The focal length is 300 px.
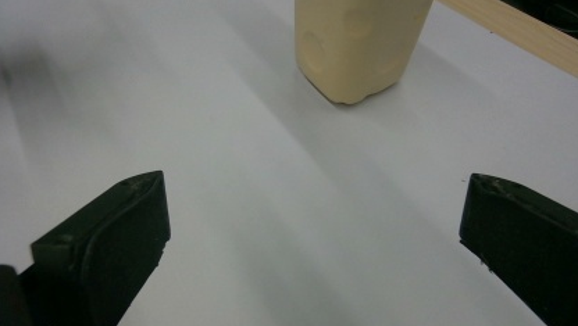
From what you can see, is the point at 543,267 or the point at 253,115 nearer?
the point at 543,267

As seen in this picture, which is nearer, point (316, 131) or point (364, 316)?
point (364, 316)

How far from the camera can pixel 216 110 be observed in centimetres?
27.0

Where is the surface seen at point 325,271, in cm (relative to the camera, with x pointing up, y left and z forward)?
(-7.0, -2.4, 19.4)

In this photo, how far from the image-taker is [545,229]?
0.215 feet

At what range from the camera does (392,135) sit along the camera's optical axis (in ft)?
0.82

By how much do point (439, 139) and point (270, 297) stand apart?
7.08 inches

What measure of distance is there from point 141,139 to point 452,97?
27.5 centimetres

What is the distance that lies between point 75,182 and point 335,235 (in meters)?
0.20

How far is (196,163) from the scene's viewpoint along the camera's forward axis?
9.48 inches

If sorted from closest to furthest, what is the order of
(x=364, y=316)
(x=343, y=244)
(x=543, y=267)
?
(x=543, y=267) < (x=364, y=316) < (x=343, y=244)

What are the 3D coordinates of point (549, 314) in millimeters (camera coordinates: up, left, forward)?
(-33, -57, 66)

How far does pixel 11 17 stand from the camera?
0.35m

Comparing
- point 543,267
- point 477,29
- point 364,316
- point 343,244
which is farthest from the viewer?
point 477,29

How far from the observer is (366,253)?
200 millimetres

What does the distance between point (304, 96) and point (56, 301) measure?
24.4 centimetres

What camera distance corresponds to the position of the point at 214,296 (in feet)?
0.62

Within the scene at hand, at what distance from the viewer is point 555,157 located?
0.23 meters

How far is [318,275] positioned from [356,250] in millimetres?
30

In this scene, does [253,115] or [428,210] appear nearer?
[428,210]

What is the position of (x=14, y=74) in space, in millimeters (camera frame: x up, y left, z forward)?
(89, 275, 300)

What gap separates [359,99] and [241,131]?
4.09 inches

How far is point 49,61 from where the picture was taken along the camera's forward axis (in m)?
0.31
